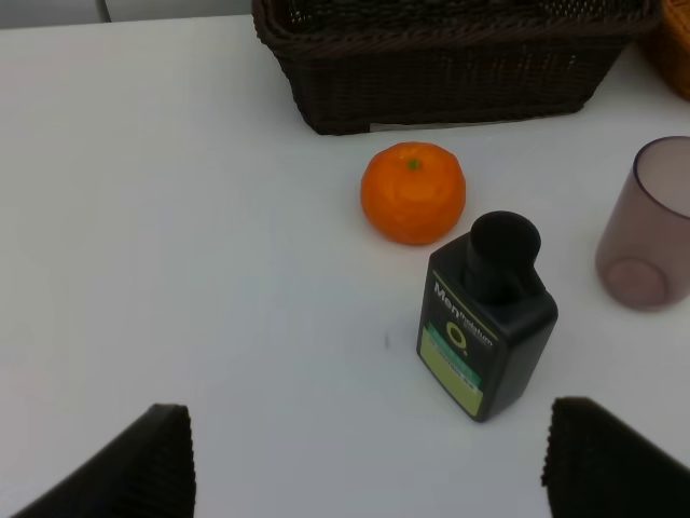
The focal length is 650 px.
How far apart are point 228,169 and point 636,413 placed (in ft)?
1.092

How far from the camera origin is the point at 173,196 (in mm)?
493

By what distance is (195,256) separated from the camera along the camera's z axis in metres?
0.460

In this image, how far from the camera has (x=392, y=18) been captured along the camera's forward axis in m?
0.606

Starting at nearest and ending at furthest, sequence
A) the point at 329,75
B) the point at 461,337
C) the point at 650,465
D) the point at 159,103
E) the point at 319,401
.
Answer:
the point at 650,465 < the point at 461,337 < the point at 319,401 < the point at 329,75 < the point at 159,103

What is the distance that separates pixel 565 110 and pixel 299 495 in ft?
1.234

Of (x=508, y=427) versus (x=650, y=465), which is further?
(x=508, y=427)

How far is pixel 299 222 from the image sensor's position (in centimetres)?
48.0

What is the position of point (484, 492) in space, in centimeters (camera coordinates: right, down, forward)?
(7.4, 12.7, 36.4)

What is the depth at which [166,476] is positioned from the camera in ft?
0.348

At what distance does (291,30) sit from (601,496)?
0.523 metres

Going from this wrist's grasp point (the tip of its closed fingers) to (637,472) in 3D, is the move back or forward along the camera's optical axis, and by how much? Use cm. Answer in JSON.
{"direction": "back", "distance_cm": 3.2}

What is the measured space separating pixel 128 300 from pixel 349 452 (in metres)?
0.180

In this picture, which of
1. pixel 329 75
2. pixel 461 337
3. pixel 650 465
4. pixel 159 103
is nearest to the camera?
pixel 650 465

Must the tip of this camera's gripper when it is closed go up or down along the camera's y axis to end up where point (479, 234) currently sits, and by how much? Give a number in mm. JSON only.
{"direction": "up", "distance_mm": 43}

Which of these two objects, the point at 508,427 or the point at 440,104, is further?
the point at 440,104

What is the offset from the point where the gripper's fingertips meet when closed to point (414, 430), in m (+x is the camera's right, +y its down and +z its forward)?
(0.034, 0.068, 0.261)

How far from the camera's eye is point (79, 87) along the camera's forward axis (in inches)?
22.22

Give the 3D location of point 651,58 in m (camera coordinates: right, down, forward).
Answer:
(0.271, -0.184, 0.595)

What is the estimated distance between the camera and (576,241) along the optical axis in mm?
471

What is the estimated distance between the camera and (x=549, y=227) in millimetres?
479

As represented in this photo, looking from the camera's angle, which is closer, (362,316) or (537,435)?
(537,435)

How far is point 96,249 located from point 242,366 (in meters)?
0.143

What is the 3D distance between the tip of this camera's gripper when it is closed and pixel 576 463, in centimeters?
3.7

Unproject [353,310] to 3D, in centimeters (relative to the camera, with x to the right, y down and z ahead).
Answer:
(0.1, 3.1, 43.4)

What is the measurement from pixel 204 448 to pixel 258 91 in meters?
0.318

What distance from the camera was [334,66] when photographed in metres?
0.469
